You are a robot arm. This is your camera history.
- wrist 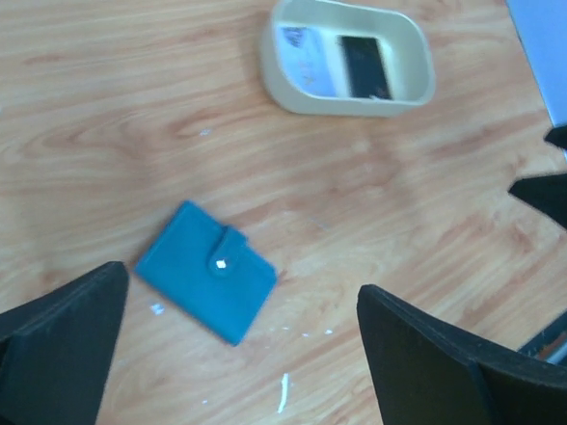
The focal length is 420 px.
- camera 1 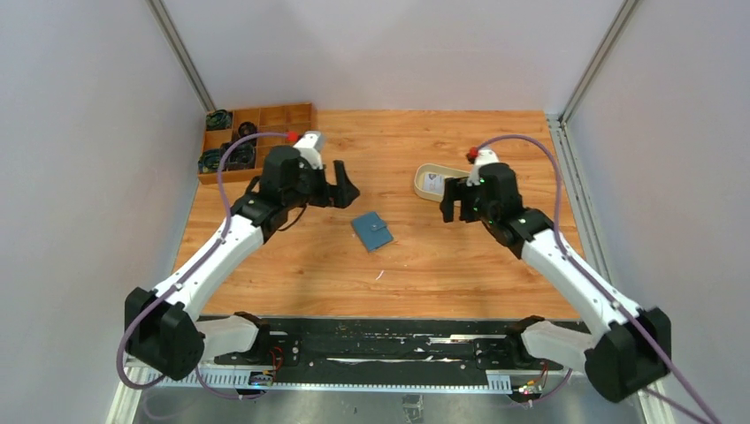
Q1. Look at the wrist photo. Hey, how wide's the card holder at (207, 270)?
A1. Somewhere near 10.5 cm.

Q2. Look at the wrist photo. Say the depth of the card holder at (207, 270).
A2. It's 33.7 cm away.

